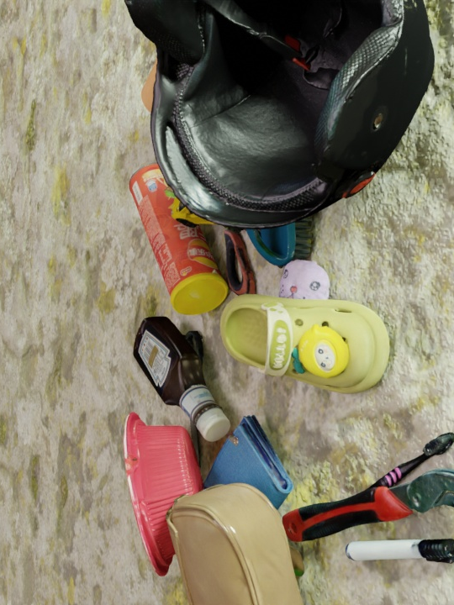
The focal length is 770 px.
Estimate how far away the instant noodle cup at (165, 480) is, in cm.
91.2
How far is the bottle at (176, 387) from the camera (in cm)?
96.3
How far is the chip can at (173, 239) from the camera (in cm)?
98.9
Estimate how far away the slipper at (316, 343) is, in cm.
74.6
